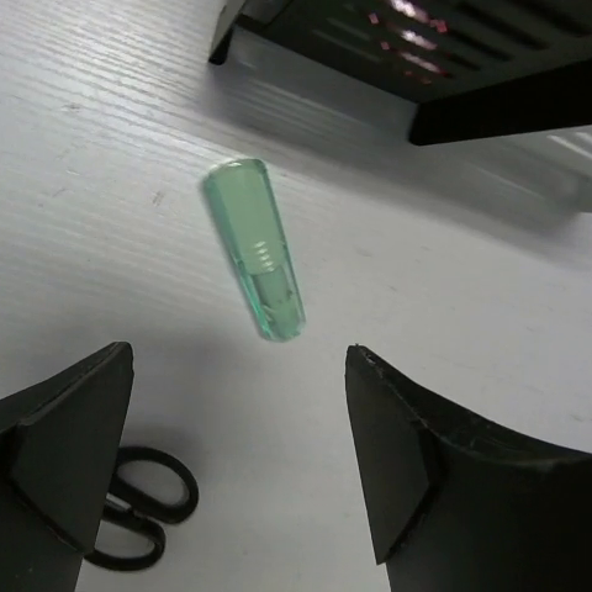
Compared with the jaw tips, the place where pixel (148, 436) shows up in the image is lower.
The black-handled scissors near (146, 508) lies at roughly 23 centimeters from the camera.
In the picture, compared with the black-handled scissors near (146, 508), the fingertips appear higher.
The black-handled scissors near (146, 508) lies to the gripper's left.
